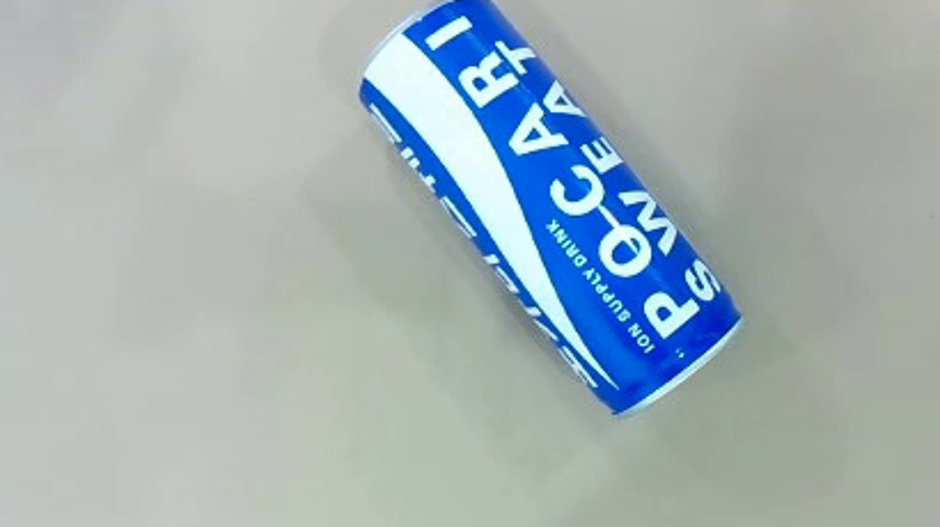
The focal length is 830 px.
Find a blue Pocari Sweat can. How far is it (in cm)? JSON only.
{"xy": [478, 115], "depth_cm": 22.4}
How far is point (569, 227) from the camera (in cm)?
22.8
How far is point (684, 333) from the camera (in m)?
0.231
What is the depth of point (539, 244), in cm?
23.0
